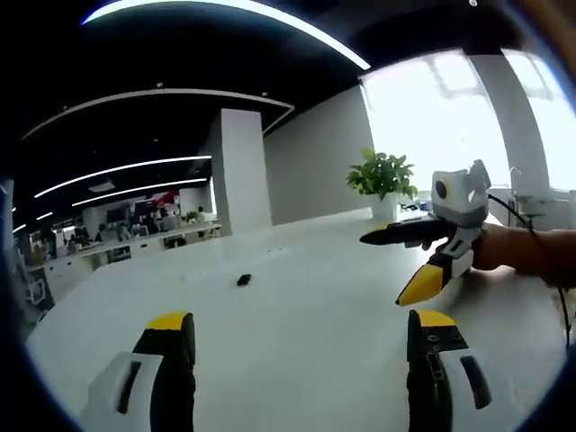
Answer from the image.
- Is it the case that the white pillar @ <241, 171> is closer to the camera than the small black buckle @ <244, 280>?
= No
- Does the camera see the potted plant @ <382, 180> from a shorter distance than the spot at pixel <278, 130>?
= Yes
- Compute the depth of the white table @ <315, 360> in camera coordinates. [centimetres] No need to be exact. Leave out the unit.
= 13
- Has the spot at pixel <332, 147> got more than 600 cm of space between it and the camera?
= No
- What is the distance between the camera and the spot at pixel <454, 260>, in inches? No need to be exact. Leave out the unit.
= 5
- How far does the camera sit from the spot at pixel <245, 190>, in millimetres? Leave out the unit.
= 2551
